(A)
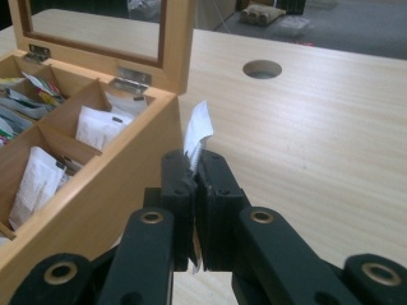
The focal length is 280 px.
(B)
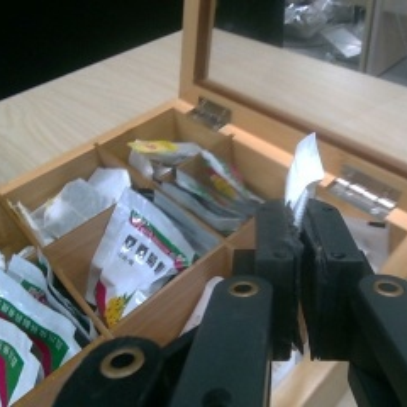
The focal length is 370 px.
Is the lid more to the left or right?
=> right
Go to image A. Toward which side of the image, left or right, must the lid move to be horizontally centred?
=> right
